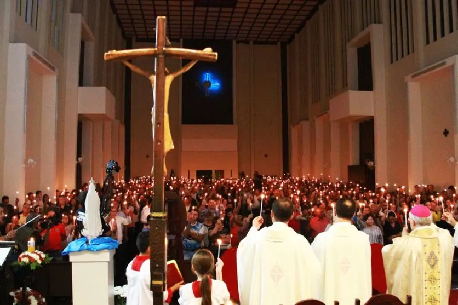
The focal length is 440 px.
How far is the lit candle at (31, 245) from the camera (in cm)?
613.5
